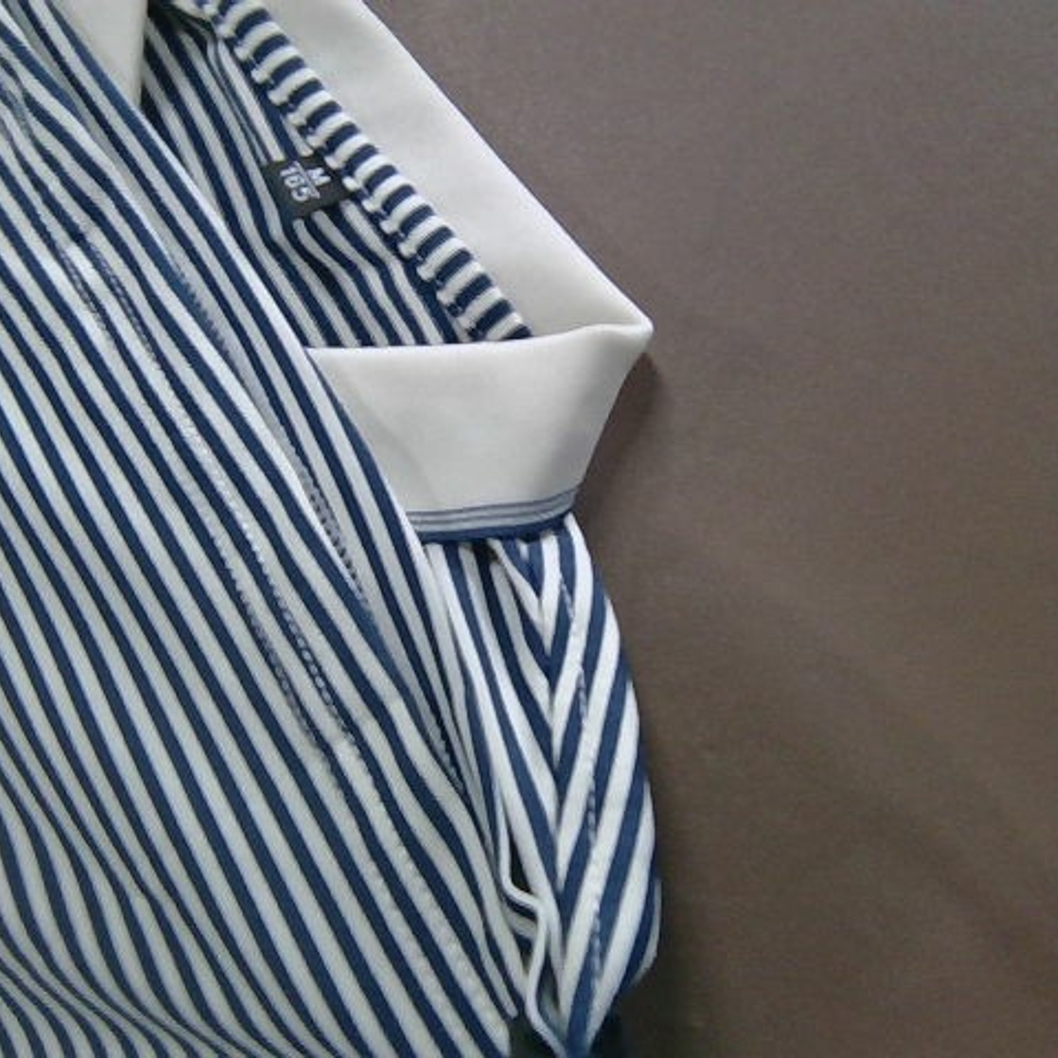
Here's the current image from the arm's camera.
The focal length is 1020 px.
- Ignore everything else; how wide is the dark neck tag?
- roughly 0.5in
